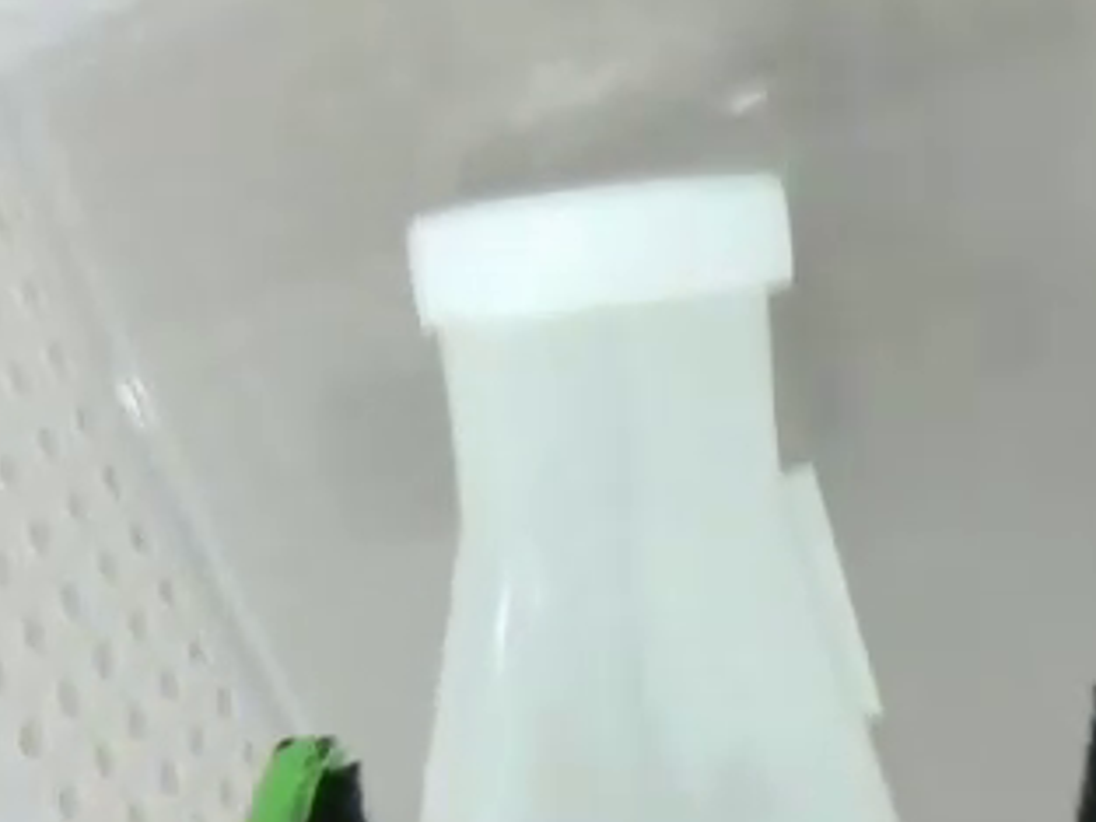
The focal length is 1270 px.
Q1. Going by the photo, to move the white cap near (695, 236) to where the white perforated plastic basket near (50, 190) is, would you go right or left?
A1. left

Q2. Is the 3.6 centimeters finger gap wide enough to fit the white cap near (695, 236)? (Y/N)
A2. Y

